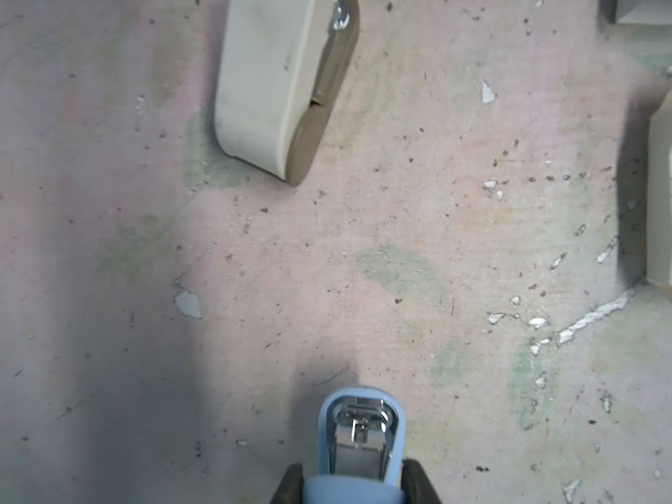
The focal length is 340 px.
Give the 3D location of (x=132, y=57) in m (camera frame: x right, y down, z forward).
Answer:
(-0.077, -0.068, 0.139)

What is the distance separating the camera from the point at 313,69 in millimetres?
103

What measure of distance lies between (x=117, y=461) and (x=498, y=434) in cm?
16.6

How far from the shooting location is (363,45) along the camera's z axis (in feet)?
0.421

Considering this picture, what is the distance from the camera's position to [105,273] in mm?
146

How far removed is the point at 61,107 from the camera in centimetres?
14.3

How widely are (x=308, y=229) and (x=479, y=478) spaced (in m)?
0.119

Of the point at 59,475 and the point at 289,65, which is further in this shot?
the point at 59,475

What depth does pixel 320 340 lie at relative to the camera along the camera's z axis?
0.449 ft

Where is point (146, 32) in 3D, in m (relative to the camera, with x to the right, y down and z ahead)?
(-0.070, -0.076, 0.137)

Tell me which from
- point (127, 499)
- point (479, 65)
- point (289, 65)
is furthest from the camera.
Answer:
point (127, 499)

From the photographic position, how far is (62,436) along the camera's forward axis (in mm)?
153

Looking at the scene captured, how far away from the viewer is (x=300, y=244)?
0.136 meters

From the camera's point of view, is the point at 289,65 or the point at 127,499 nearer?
the point at 289,65

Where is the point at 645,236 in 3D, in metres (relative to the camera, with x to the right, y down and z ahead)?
(0.114, -0.005, 0.121)

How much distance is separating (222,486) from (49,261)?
4.56 inches

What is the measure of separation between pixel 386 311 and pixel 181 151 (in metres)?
0.099

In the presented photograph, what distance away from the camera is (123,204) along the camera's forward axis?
143 millimetres

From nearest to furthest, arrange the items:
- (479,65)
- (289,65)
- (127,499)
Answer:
(289,65), (479,65), (127,499)

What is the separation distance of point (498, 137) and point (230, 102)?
9.2 cm

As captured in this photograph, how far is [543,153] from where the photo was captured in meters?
0.123

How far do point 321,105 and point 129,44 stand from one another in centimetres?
8.0

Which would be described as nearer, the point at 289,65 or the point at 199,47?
the point at 289,65
